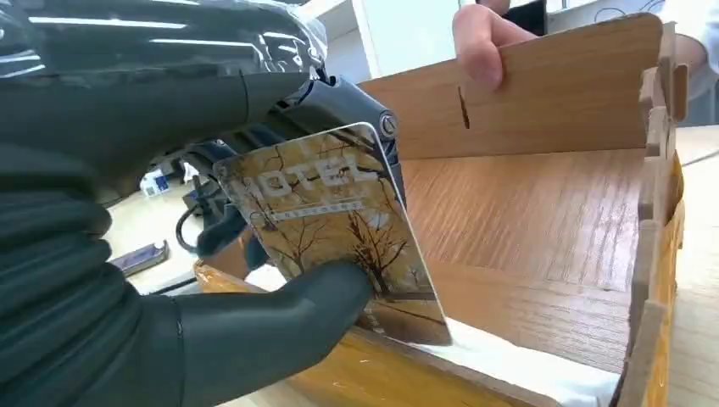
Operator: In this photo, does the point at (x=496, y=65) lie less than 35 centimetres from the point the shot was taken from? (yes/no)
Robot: yes
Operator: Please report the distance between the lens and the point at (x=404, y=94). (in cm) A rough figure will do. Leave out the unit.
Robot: 24
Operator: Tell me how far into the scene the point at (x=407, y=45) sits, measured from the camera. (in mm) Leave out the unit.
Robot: 434
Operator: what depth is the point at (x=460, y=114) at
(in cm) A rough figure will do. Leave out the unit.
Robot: 22
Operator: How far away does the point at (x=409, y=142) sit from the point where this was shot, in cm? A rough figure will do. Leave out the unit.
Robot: 26
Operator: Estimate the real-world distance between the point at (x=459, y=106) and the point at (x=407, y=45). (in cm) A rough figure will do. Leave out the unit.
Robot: 25
